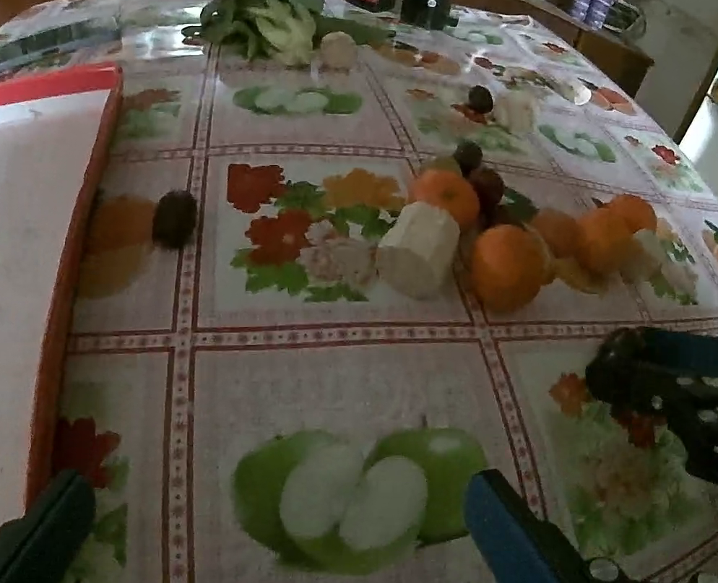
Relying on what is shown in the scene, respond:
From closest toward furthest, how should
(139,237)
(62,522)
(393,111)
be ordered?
(62,522), (139,237), (393,111)

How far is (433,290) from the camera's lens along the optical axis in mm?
176

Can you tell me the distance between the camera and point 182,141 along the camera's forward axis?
22.8cm

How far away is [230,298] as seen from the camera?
0.545 ft

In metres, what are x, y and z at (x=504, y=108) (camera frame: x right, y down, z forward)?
(0.113, -0.138, 0.302)

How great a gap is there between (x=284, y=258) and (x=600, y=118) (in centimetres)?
39.7

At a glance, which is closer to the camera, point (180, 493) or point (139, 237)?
point (180, 493)

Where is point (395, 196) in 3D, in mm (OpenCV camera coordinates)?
(20, -49, 226)

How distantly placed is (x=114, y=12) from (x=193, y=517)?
537 mm

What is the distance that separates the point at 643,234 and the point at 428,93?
19.1 centimetres

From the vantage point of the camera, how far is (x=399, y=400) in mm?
153

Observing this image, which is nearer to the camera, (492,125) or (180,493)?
(180,493)

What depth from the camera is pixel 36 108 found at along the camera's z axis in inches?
8.93

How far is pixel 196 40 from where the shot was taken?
33.8cm

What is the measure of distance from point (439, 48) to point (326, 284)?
0.367 m

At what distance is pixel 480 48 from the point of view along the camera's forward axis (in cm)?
45.6

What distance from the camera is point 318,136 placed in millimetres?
250

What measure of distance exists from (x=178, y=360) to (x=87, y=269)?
0.209 ft

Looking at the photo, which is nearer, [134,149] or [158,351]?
[158,351]

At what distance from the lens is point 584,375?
0.592 feet

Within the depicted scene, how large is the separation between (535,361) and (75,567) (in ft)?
0.616

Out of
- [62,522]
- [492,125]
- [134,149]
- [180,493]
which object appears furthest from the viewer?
[492,125]

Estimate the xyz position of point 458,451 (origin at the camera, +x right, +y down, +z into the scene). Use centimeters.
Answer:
(3.6, 5.4, 14.5)
